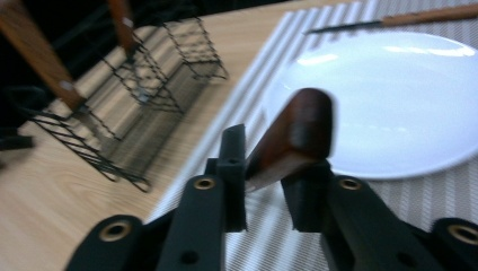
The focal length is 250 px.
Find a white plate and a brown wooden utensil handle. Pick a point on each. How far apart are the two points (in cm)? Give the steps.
White plate: at (397, 78), depth ≈ 25.5 cm
Brown wooden utensil handle: at (20, 31), depth ≈ 14.2 cm
Difference in the image plane ≈ 29.4 cm
Depth difference = 25.5 − 14.2 = 11.3 cm
Straight-line distance = √(difference in the image plane² + depth difference²) = √(29.4² + 11.3²) = 31.5 cm
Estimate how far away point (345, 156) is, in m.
0.210
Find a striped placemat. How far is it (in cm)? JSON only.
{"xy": [427, 198], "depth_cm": 17.5}
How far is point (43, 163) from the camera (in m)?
0.408
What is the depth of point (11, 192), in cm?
38.2
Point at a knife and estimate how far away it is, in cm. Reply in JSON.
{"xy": [462, 12], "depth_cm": 27.8}
